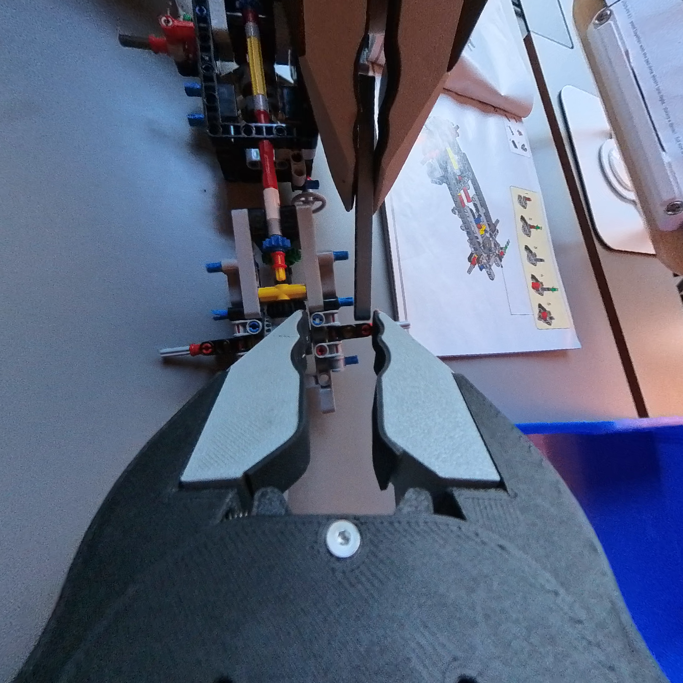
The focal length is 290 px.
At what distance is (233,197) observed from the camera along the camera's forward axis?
186 millimetres

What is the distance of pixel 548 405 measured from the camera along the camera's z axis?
0.831ft

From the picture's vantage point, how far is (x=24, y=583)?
121mm

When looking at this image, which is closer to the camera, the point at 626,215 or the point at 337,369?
the point at 337,369

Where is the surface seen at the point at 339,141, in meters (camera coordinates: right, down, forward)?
(-0.001, -0.092, 0.132)

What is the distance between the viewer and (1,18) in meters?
0.158

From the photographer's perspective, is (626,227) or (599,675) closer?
(599,675)

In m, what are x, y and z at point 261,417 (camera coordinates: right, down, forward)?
(-0.022, 0.021, 0.078)

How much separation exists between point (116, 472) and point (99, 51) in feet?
0.801

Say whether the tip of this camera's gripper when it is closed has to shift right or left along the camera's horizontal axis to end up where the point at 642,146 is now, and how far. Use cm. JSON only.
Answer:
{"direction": "right", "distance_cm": 27.1}

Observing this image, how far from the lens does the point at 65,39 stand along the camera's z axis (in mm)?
168

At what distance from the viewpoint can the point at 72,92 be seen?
0.537 feet

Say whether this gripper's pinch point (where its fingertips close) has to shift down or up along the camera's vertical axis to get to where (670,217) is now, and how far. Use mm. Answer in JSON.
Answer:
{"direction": "up", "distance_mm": 96}

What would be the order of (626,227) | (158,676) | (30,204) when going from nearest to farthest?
(158,676), (30,204), (626,227)

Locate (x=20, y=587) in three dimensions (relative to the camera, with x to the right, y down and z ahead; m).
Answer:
(-0.135, 0.103, 0.120)

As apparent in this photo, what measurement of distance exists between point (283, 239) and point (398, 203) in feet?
0.425

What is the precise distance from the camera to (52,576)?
0.409 feet

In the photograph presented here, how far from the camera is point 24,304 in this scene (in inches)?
5.45

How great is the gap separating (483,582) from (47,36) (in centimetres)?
31.0

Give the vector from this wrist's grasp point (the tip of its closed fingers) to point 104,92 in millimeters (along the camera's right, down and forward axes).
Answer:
(-140, -133, 17)

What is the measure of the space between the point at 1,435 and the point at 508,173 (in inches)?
16.25

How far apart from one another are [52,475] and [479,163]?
0.379m

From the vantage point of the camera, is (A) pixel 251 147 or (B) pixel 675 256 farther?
(B) pixel 675 256

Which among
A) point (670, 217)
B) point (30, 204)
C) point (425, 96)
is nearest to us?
point (425, 96)

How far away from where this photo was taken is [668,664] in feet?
0.756

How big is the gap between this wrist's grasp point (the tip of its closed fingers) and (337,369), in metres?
0.029

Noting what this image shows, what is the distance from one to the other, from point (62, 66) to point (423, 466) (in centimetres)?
27.6
